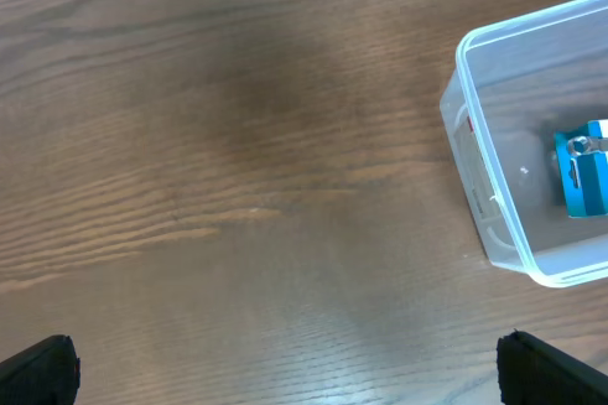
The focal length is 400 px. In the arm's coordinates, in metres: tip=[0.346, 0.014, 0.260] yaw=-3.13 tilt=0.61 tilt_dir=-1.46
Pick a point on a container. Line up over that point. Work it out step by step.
Container: pixel (588, 61)
Spot straight below the gripper: (321, 294)
Offset right in the image ~ 0.250 m
Offset up in the image ~ 0.217 m
Image right, in the arm's axes = (cos(yaw), sin(yaw)) = (cos(-3.13), sin(-3.13)) = (-1.000, -0.012)
Image up, in the arm's axes = (-sin(yaw), cos(yaw)) = (0.012, -1.000)
Move = offset right * image right + offset up * image up = 0.250 * (-1.000, -0.012) + 0.217 * (0.012, -1.000) = (-0.247, -0.220) m
Target = tip + move = (0.346, 0.014) + (-0.247, -0.220) = (0.099, -0.206) m
Distance to move = sqrt((-0.247)**2 + (-0.220)**2) = 0.331 m
Lined up before the move (within 0.02 m)? 0.331 >= 0.02, so no
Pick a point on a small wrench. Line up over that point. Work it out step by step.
Small wrench: pixel (582, 144)
Spot straight below the gripper: (321, 294)
Offset right in the image ~ 0.213 m
Offset up in the image ~ 0.126 m
Image right, in the arm's axes = (cos(yaw), sin(yaw)) = (cos(-3.13), sin(-3.13)) = (-1.000, -0.012)
Image up, in the arm's axes = (-sin(yaw), cos(yaw)) = (0.012, -1.000)
Move = offset right * image right + offset up * image up = 0.213 * (-1.000, -0.012) + 0.126 * (0.012, -1.000) = (-0.211, -0.129) m
Target = tip + move = (0.346, 0.014) + (-0.211, -0.129) = (0.135, -0.115) m
Distance to move = sqrt((-0.211)**2 + (-0.129)**2) = 0.247 m
Lined up before the move (within 0.02 m)? 0.247 >= 0.02, so no
